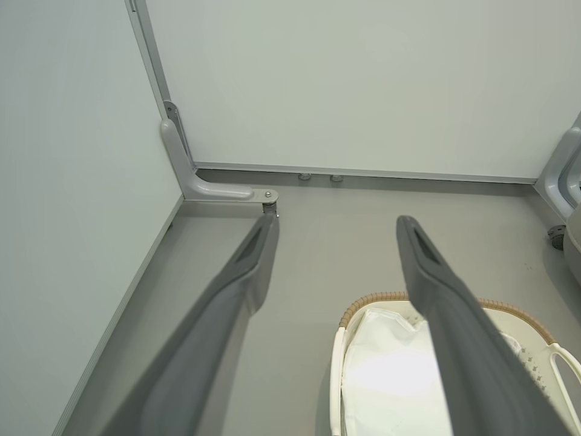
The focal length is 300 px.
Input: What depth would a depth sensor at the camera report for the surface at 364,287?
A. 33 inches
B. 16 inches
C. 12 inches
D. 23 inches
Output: D
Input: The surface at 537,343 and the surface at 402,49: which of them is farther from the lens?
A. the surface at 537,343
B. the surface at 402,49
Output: B
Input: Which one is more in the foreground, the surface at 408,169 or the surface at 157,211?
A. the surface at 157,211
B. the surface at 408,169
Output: A
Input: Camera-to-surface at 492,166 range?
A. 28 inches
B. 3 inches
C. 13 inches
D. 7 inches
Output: A
